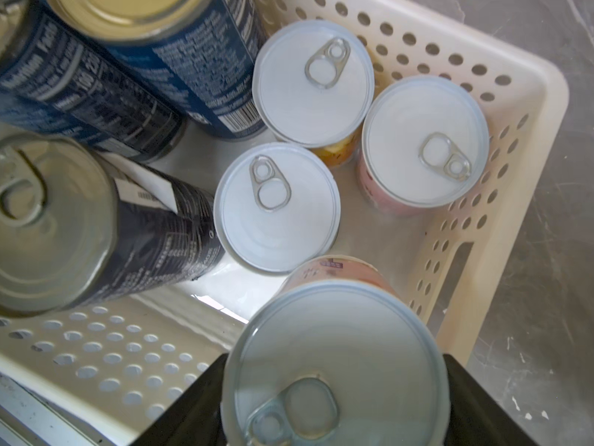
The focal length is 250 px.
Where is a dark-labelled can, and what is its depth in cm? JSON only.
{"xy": [75, 237], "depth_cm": 10.6}
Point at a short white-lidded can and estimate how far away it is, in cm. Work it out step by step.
Pixel: (278, 203)
Endpoints: (218, 237), (332, 177)
Size in pixels = sqrt((332 - 218)**2 + (237 - 177)**2) = 129 px
Real size ~ 7.7 cm
Distance = focal length * real size / size in pixels = 250 * 7.7 / 129 = 14.9 cm
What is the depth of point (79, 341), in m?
0.156
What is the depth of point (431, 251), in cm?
19.1
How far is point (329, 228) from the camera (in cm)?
15.2
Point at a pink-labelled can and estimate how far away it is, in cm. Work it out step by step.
Pixel: (421, 160)
Endpoints: (362, 135), (486, 158)
Size in pixels = sqrt((486 - 362)**2 + (158 - 135)**2) = 126 px
Real size ~ 7.5 cm
Distance = focal length * real size / size in pixels = 250 * 7.5 / 126 = 14.9 cm
